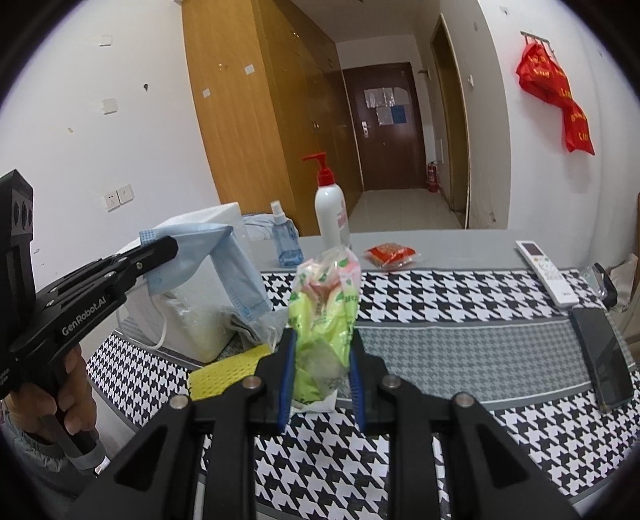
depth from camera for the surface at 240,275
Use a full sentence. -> From the lens, the surface at 240,275 is about 0.234 meters away.
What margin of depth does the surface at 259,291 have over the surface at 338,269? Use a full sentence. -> From the viewpoint, the surface at 259,291 is farther than the surface at 338,269 by approximately 0.110 meters.
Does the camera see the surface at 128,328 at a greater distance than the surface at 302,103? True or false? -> false
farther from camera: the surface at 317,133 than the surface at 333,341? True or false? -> true
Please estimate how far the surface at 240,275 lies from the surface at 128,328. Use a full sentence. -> The surface at 240,275 and the surface at 128,328 are 0.381 meters apart.
